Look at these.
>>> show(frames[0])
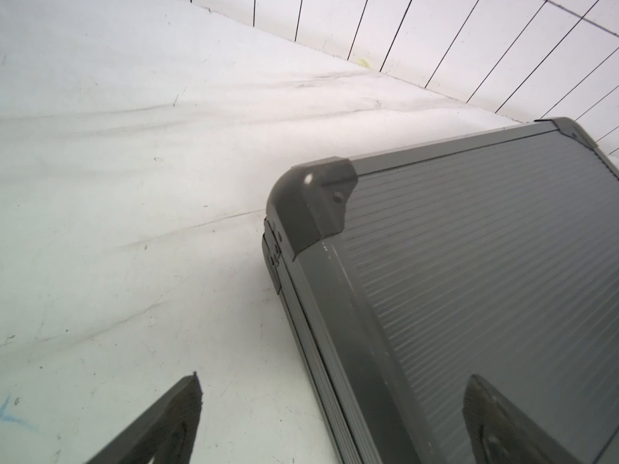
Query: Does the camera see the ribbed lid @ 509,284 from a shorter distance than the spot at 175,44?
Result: yes
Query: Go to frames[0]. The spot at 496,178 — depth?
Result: Approximately 193 mm.
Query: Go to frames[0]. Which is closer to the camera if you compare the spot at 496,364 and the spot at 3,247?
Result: Looks like the spot at 496,364.
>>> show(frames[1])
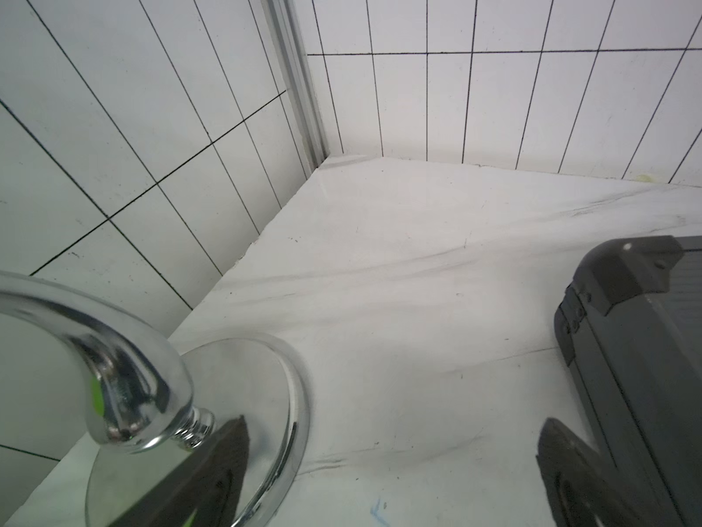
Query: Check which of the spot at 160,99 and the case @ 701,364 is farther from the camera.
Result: The farther one is the spot at 160,99.
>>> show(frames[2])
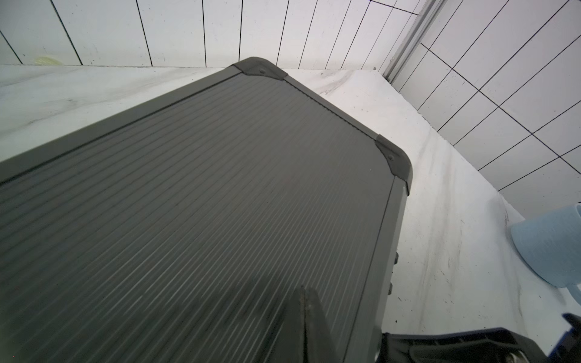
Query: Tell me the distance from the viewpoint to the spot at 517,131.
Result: Roughly 436 mm.
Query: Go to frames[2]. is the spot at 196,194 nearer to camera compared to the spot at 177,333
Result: no
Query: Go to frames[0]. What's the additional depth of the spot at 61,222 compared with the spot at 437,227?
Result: The gap is 37 mm.
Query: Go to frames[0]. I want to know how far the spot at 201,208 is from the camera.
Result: Close to 228 mm.
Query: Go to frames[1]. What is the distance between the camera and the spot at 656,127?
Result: It's roughly 308 mm from the lens.
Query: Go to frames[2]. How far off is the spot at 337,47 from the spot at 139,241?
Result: Straight line: 515 mm.
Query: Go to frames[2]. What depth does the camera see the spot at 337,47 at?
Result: It's about 466 mm away.
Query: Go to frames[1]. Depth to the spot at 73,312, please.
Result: Around 148 mm.
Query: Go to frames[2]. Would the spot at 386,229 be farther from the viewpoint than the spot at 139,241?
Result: yes
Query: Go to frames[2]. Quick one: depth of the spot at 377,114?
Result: 424 mm or so.
